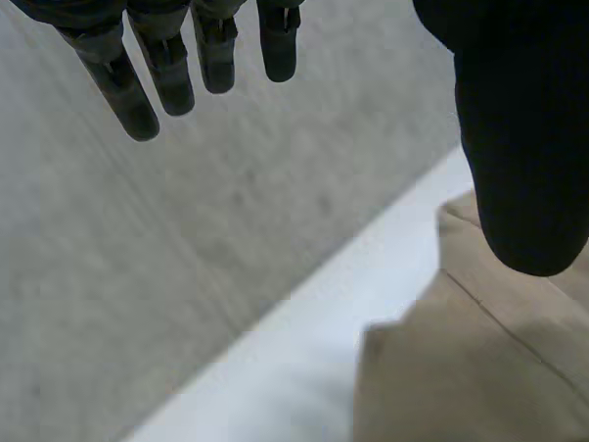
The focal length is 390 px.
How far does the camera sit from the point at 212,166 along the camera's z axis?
524mm

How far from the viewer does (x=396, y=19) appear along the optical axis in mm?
753

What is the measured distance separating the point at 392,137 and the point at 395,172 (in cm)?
6.6

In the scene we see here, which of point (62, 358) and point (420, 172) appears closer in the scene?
point (62, 358)

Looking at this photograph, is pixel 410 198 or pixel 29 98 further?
pixel 410 198

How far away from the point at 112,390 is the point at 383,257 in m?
0.334

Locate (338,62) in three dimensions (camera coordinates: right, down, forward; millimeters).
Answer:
(75, -274, 663)

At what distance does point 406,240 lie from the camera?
425 mm

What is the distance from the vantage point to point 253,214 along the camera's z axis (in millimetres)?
537

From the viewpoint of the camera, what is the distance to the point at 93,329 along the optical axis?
1.387ft

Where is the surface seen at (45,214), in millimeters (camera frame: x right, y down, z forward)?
(-279, -8, 425)

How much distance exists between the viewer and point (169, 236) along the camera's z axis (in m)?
0.480

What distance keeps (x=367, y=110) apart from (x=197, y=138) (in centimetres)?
31.0

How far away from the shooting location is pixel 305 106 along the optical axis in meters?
0.613

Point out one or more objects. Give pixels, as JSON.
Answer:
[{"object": "tan cloth", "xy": [477, 369]}]

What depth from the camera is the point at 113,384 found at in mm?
420

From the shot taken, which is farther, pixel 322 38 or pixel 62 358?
pixel 322 38

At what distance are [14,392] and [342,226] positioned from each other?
17.74 inches
